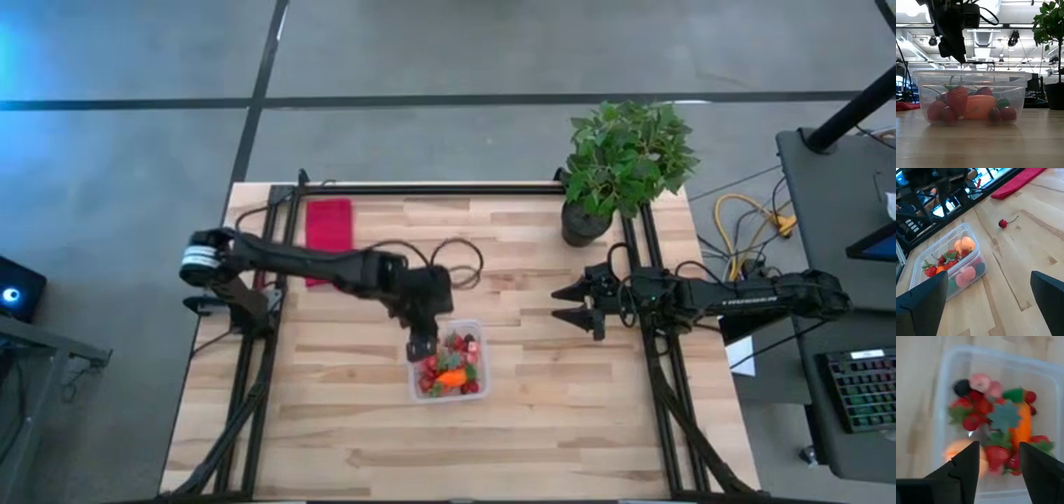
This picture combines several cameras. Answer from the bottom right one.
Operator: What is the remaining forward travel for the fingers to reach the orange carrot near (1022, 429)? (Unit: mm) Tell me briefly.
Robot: 104 mm.
